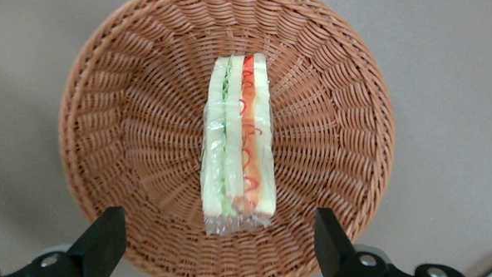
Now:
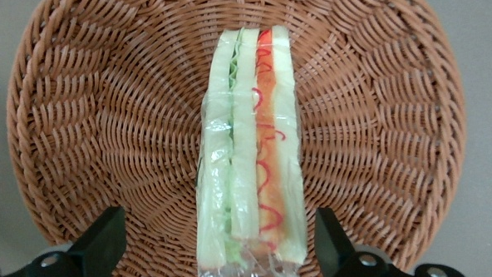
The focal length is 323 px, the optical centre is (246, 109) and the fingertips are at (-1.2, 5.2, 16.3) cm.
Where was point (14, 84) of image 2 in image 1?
[66, 100]
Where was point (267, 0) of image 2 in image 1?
[249, 34]
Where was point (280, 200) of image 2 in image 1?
[257, 172]
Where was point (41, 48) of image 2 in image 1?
[86, 74]
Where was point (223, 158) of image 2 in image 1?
[219, 146]
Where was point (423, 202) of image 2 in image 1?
[368, 181]
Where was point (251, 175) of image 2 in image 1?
[238, 157]
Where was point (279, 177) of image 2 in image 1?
[257, 157]
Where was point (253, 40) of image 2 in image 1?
[239, 64]
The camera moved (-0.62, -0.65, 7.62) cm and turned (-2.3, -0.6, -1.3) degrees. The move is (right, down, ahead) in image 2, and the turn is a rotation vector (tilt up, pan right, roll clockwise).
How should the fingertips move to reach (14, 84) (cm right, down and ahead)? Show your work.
In image 1: (66, 100)
Lens distortion: small
Corrected for the turn = (66, 100) rotated by (2.3, 0.6, 1.3) degrees = (70, 83)
Shift in x = 70 − 14 = 56 px
Pixels from centre = 70 − 246 = -176 px
Depth = (focal length × move right − pixels from centre × move ahead) / shift = (323 × (-0.62) − (-176) × 7.62) / 56 = (-200.26 − (-1341.12)) / 56 = 1140.86 / 56 = 20.4 cm
Right of the camera = (x − centre x) × depth / focal length = (14 − 246) × 20.4 / 323 = -14.7 cm
Down from the camera = (y − centre y) × depth / focal length = (84 − 109) × 20.4 / 323 = -1.6 cm
From the fingertips = (right, down, depth) − fingertips = (-14.7, -1.6, 20.4) − (-1.2, 5.2, 16.3) = (-13.5, -6.8, 4.1) cm
Would the fingertips close on that exact spot? no
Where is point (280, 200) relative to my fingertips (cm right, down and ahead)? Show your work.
In image 1: (257, 172)
Lens distortion: small
Corrected for the turn = (257, 172) rotated by (2.3, 0.6, 1.3) degrees = (259, 159)
Shift in y = 159 − 200 = -41 px
Pixels from centre = 159 − 109 = 50 px
Depth = (focal length × move down − pixels from centre × move ahead) / shift = (323 × (-0.65) − 50 × 7.62) / (-41) = (-209.95 − 381) / (-41) = -590.95 / (-41) = 14.4 cm
Right of the camera = (x − centre x) × depth / focal length = (280 − 246) × 14.4 / 323 = 1.5 cm
Down from the camera = (y − centre y) × depth / focal length = (200 − 109) × 14.4 / 323 = 4.1 cm
From the fingertips = (right, down, depth) − fingertips = (1.5, 4.1, 14.4) − (-1.2, 5.2, 16.3) = (2.7, -1.1, -1.9) cm
Would the fingertips close on that exact spot? maybe
